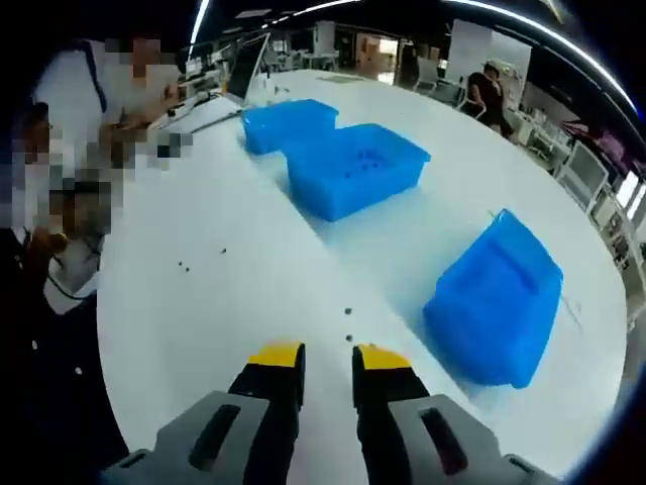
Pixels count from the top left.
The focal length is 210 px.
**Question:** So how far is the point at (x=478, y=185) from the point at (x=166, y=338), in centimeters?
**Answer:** 50.7 cm.

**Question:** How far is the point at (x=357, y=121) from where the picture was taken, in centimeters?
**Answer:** 44.2 cm.

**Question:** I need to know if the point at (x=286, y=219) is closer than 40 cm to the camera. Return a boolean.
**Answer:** True

